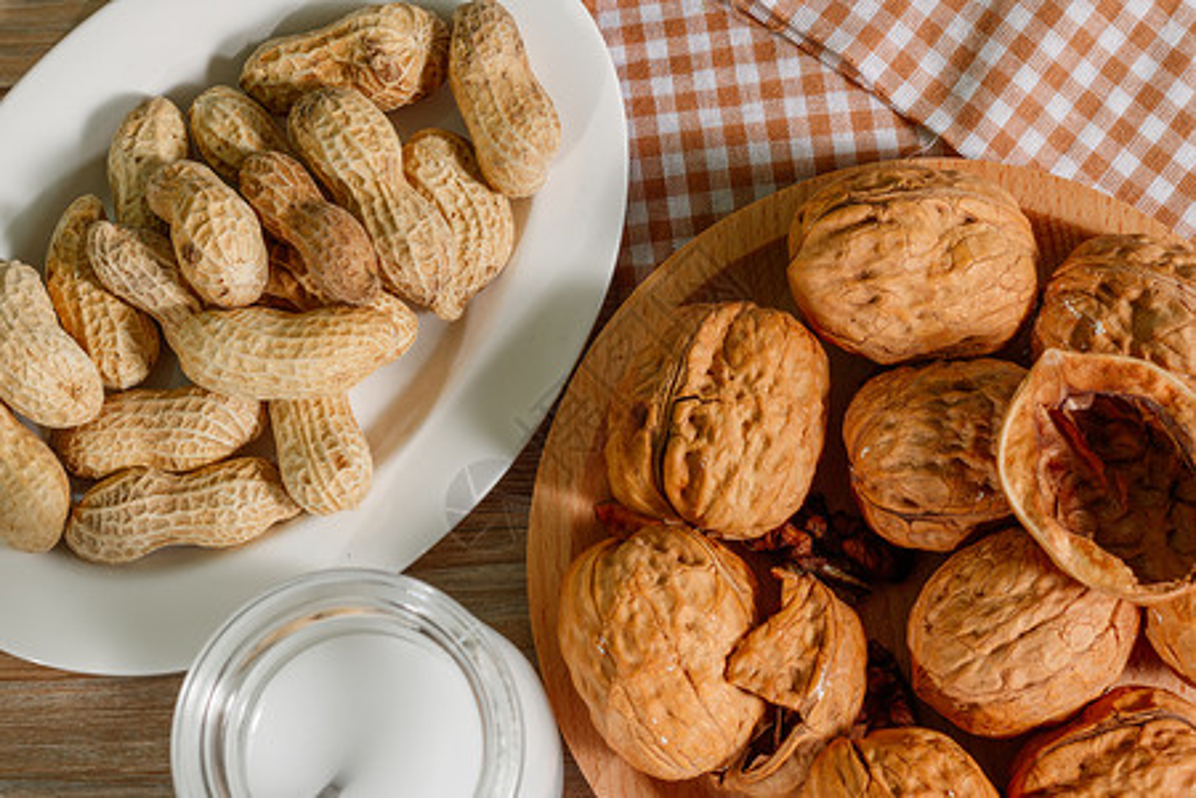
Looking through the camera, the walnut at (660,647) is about 290mm away.
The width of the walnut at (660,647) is 29mm.
